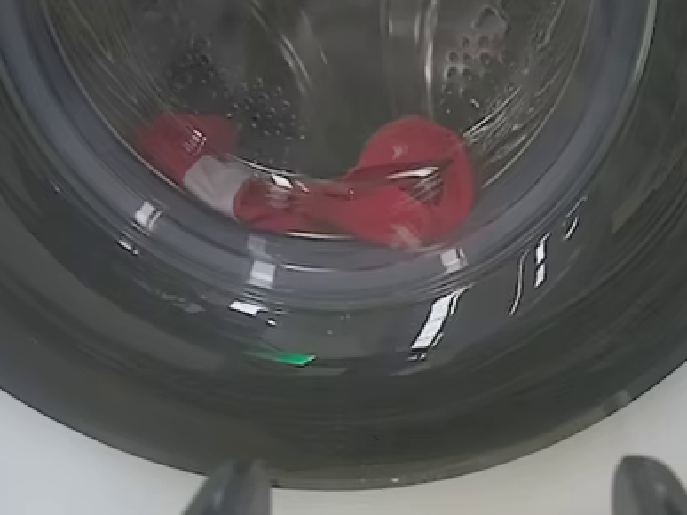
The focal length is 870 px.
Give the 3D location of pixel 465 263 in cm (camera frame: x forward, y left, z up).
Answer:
(47.3, -6.7, -0.4)

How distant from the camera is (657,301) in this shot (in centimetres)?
42.9

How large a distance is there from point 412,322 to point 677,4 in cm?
20.0

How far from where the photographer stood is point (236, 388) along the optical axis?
0.463 meters

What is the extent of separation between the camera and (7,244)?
1.438 ft

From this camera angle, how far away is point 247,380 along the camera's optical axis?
1.517ft

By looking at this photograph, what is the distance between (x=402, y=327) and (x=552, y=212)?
101 mm

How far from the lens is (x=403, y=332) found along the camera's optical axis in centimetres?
46.4

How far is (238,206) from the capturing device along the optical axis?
0.482m

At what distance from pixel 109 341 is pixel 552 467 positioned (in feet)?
0.859

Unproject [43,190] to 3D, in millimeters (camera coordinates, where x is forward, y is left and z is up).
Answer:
(445, 143, 29)

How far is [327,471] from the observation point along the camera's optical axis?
18.44 inches

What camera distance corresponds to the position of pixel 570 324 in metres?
0.445

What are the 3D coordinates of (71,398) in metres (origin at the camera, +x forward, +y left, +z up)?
(0.452, 0.137, -0.073)

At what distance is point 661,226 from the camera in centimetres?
43.5
